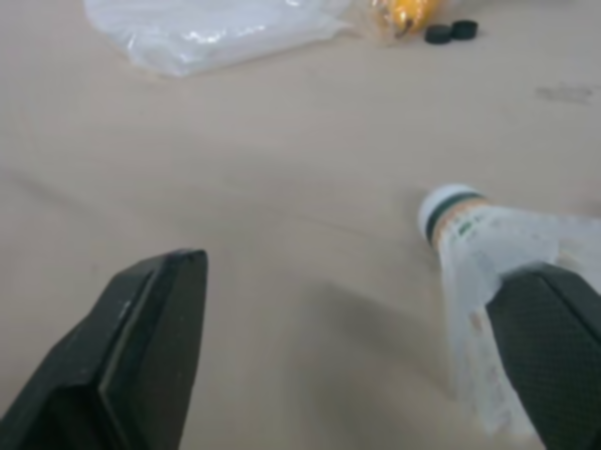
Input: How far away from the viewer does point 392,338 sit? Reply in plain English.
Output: About 12.0 cm from the camera.
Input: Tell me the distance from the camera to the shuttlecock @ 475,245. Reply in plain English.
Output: About 10.4 cm.
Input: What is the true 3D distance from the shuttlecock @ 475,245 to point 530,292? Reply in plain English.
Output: My estimate is 2.8 cm.
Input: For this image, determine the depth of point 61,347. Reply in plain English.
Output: Around 6.0 cm.
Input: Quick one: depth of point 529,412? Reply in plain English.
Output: I'd estimate 7.7 cm.
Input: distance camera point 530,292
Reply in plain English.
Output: 7.7 cm or so.
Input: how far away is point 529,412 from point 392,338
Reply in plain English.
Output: Roughly 4.6 cm.
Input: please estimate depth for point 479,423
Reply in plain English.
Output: It's roughly 9.6 cm from the lens.
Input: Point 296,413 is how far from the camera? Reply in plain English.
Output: Somewhere near 10.2 cm.
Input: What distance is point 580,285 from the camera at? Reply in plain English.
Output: About 7.3 cm.
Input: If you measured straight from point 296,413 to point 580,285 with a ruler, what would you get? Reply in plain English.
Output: It comes to 7.1 cm.
